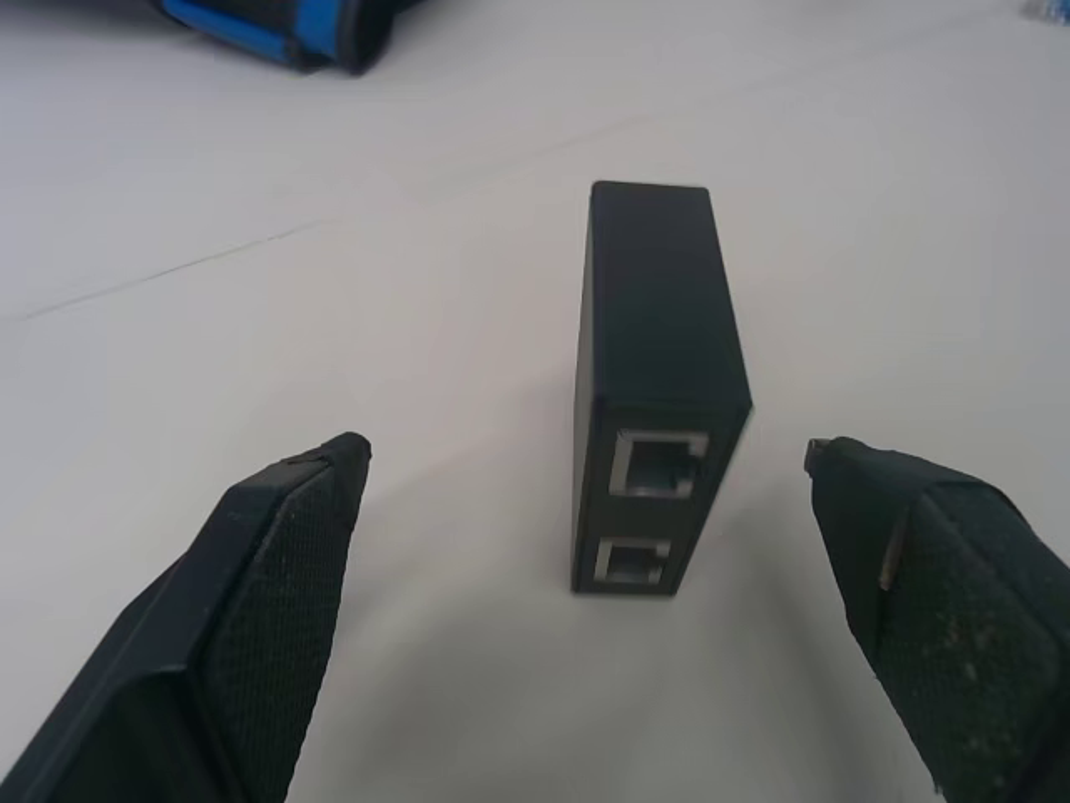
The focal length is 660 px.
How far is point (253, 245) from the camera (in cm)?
20.1
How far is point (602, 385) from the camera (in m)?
0.082
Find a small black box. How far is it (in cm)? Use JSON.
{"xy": [654, 380], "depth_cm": 8.2}
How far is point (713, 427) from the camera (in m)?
0.081
